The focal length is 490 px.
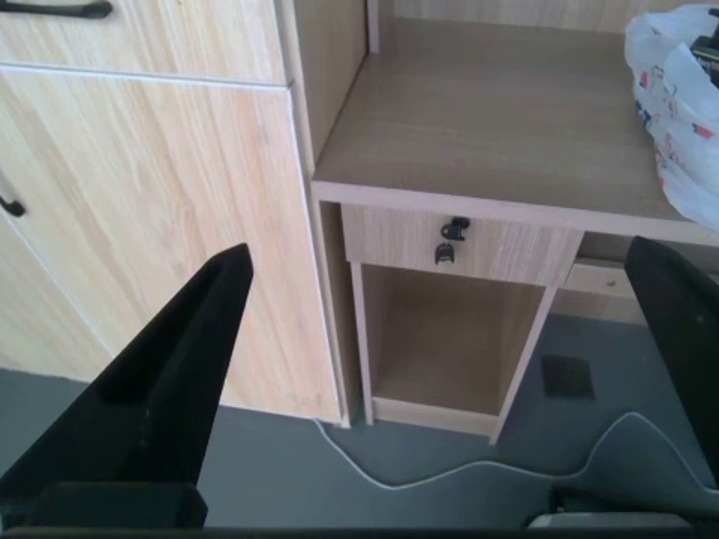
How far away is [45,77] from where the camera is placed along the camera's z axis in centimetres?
52.1

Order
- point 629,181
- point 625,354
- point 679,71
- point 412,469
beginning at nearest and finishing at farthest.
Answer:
point 679,71
point 629,181
point 412,469
point 625,354

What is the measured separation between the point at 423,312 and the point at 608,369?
0.466 m

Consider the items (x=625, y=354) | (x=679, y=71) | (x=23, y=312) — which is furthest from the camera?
(x=625, y=354)

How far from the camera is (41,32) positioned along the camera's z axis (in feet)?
1.594

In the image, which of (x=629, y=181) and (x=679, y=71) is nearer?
(x=679, y=71)

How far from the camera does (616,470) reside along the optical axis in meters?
0.975

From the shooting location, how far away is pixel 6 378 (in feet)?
3.865

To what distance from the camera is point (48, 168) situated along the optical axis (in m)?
0.614

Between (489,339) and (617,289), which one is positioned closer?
(617,289)

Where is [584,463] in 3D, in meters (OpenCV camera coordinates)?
(0.479, 0.412, 0.990)

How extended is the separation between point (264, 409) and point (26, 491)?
3.236 feet

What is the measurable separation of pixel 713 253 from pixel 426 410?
60.9 cm

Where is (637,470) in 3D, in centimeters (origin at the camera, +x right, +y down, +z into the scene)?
(58.5, 42.4, 97.2)

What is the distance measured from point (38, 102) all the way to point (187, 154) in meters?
0.162

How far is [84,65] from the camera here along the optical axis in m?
0.503

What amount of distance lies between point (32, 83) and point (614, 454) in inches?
45.77

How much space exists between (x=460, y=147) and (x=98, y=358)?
0.811 metres

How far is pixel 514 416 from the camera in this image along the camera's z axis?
3.477ft

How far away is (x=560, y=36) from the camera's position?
779 millimetres

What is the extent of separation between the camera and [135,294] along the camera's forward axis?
779mm

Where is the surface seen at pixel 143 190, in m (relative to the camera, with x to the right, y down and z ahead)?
(-0.262, -0.095, 0.613)

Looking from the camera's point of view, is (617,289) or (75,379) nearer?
(617,289)
